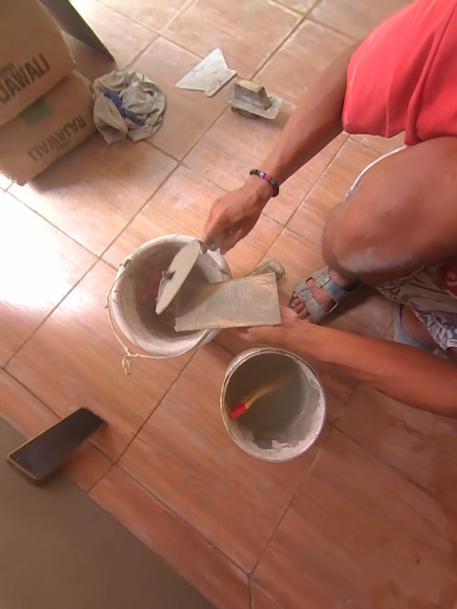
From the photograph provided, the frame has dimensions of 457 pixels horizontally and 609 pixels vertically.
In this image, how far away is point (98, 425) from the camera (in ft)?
1.617

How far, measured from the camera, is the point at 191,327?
328mm

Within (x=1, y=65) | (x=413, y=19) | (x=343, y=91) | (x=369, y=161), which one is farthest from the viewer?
(x=369, y=161)

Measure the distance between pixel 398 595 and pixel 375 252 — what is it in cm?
74.7

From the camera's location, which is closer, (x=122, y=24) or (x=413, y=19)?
(x=413, y=19)

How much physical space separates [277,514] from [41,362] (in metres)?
0.691

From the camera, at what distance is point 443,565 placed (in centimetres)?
45.3

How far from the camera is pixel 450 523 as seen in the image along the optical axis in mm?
465

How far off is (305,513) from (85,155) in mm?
1146

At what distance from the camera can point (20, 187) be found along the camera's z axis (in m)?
0.618

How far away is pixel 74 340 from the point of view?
1.819 ft

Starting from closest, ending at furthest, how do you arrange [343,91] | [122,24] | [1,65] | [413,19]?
[413,19], [343,91], [1,65], [122,24]

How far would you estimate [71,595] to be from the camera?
0.282 m

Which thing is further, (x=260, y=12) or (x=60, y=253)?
(x=260, y=12)

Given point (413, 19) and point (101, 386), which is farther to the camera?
point (101, 386)

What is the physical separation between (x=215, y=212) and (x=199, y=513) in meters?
0.656

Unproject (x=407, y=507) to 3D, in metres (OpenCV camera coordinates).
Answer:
(0.414, 0.470, 0.477)

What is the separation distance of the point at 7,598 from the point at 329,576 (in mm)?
585

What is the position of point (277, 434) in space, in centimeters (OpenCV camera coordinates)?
(10.0, 26.7, 42.4)

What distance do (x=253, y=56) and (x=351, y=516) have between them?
1.390m

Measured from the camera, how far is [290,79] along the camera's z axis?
0.690 metres

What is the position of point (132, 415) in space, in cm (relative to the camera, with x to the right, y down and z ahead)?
(-24.0, 27.9, 51.7)

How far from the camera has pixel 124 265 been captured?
432mm
